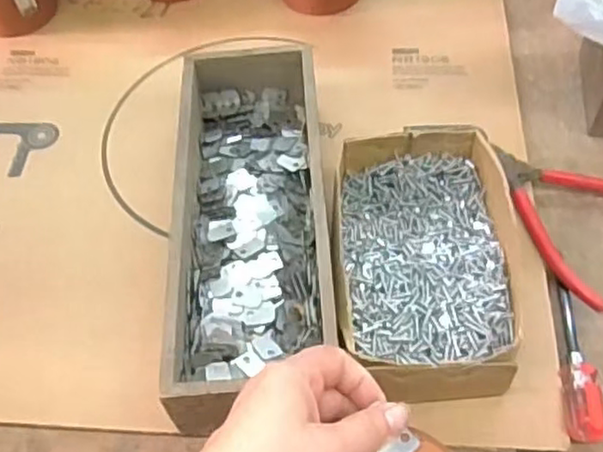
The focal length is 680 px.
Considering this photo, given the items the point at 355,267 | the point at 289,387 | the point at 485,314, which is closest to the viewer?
the point at 289,387

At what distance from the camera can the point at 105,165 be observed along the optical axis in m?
0.55

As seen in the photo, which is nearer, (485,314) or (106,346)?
(485,314)

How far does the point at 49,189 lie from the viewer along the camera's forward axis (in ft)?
1.78

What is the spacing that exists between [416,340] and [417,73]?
0.28 meters

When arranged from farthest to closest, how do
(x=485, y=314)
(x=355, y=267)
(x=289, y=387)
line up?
(x=355, y=267) > (x=485, y=314) > (x=289, y=387)

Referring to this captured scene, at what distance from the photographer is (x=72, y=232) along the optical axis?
1.695ft

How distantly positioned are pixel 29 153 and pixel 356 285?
0.31 m

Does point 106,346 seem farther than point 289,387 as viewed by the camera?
Yes

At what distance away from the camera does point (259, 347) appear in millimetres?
416

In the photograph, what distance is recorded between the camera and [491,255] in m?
0.44

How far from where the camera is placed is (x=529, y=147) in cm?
55.5

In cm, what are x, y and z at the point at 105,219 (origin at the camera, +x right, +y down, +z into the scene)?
(-15.1, -0.5, 52.3)

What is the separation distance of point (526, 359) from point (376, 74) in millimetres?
282

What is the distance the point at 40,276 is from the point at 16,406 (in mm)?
97

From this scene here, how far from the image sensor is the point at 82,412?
43.8 centimetres

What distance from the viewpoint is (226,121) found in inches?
21.73

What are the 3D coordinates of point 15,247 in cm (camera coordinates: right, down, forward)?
(-21.5, 1.7, 50.8)

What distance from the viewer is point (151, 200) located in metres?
0.54

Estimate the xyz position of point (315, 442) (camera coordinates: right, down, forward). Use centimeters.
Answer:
(0.6, 9.1, 28.1)

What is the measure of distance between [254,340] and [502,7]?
40.9cm

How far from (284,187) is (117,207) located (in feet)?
0.43

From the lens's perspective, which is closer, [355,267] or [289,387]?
[289,387]
